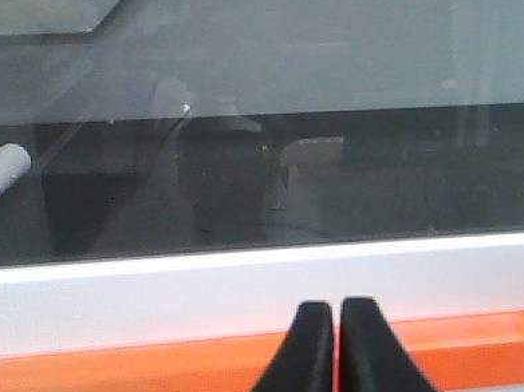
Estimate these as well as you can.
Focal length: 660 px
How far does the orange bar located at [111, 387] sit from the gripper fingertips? Approx. 17.3 cm.
